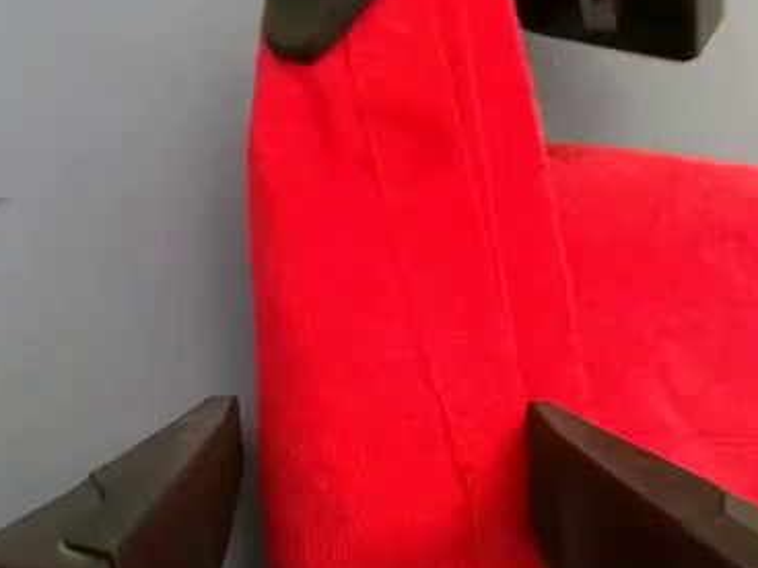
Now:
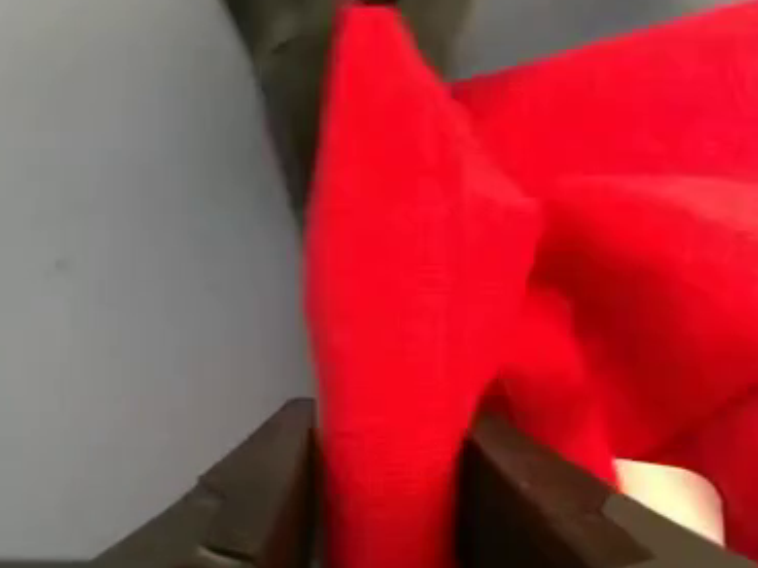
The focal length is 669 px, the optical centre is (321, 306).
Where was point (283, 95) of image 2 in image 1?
moved
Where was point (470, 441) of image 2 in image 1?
on the gripper
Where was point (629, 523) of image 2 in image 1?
on the gripper
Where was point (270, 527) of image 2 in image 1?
on the gripper
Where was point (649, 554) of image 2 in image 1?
on the gripper
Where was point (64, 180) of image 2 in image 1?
out of view
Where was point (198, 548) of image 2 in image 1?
on the gripper
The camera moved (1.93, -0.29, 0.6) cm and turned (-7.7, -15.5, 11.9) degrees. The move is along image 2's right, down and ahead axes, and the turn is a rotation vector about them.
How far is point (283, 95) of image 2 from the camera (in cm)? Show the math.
Match in image 1: it moved, so can't triangulate
Depth by eye ≈ 10.8 cm
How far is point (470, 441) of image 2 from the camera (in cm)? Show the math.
Match in image 1: it moves with the camera, so can't triangulate
Depth by eye ≈ 8.9 cm
